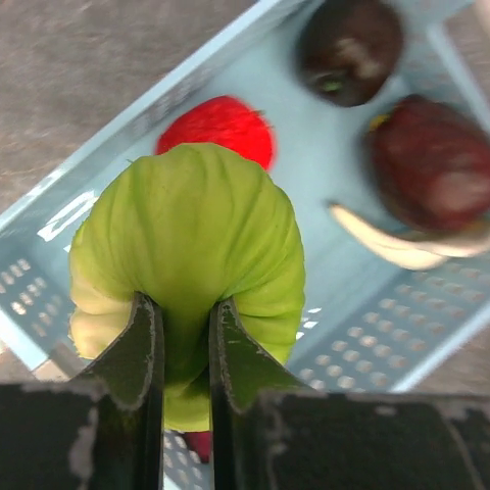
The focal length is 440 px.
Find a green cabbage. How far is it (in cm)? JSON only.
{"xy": [188, 239], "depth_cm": 12.5}
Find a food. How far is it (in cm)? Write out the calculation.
Position in the image: (350, 40)
Edge pixels: (305, 26), (393, 70)
Span in pixels = √((393 - 305)² + (70 - 26)²) = 98 px
Physical span ≈ 5.7 cm
Depth = focal length · physical span / span in pixels = 440 · 5.7 / 98 = 25.6 cm
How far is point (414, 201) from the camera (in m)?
0.255
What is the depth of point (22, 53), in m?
0.267
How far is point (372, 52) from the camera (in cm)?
24.4
